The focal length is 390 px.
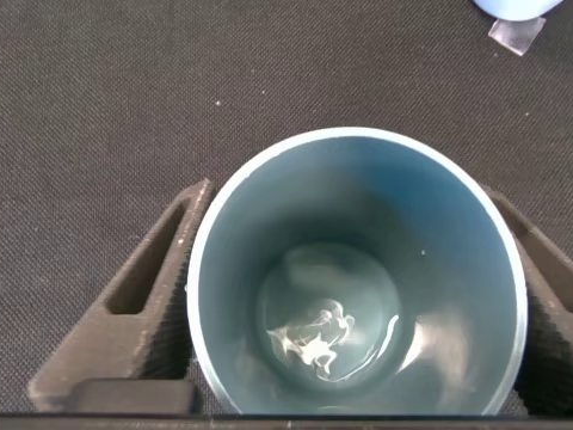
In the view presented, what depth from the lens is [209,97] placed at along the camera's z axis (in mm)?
203

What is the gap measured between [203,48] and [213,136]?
0.053 metres

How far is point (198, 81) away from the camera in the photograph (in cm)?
20.5

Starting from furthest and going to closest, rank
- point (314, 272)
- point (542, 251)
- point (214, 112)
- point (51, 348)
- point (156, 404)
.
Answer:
point (214, 112) > point (51, 348) > point (314, 272) > point (542, 251) > point (156, 404)

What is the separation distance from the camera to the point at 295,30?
0.212 meters

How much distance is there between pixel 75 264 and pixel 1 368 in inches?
2.04

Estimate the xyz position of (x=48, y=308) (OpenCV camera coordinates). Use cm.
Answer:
(-10.7, 4.2, 17.7)

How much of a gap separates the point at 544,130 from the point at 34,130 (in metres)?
0.262

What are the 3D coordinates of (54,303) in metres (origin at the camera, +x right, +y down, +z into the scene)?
(-0.105, 0.040, 0.177)

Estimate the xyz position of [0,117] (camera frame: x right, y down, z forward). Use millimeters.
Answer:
(-148, -50, 203)

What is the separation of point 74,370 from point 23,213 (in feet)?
0.490

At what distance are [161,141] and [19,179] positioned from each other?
0.072 meters

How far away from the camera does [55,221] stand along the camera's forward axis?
18.7cm

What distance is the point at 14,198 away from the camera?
19.1 cm

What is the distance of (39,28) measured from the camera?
217 mm

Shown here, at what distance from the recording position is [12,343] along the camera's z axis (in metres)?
0.173

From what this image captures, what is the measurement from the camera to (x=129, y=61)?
0.210 metres

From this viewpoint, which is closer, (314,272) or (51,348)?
(314,272)

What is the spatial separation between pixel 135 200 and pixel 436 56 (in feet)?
0.570

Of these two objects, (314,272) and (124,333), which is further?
(314,272)

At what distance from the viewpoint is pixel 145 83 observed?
206mm

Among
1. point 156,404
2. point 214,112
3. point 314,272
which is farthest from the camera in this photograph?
point 214,112
